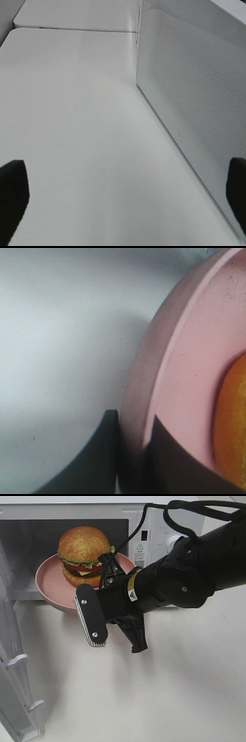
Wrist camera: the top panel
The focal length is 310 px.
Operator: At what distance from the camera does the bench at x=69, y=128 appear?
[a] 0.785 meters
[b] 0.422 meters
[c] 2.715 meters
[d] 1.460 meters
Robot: b
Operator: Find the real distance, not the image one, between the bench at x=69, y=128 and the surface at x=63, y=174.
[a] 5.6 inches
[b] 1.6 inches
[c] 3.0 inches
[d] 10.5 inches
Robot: c
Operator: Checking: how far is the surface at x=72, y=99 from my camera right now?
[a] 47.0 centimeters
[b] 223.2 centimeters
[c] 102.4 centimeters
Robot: a
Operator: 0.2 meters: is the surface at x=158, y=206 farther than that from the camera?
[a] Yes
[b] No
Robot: a
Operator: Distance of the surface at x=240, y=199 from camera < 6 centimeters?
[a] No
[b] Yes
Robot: a
